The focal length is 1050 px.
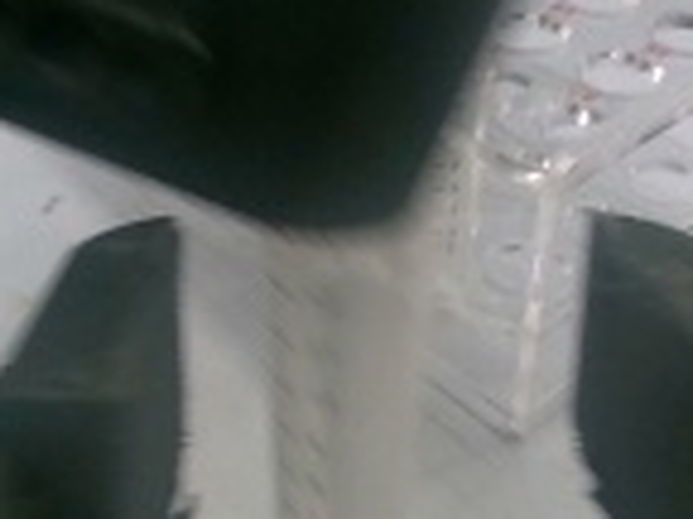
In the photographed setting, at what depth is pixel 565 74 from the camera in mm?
217

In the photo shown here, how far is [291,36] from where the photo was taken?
2.74 inches

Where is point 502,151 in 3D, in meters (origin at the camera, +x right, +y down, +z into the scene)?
(0.029, -0.020, 0.199)

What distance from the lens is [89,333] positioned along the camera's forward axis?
0.277ft

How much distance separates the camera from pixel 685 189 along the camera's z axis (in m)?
0.25

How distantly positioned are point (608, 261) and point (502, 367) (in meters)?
0.15

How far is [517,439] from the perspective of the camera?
9.21 inches

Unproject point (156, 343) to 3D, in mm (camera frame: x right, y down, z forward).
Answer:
(-17, 7, 90)

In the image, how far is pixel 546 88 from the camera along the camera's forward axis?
0.699ft

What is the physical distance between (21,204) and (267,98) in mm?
248

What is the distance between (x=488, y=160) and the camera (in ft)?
0.67

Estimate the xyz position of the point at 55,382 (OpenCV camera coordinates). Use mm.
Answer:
(-22, 9, 77)

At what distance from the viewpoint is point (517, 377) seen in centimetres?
23.2

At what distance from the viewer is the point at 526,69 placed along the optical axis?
0.22 m
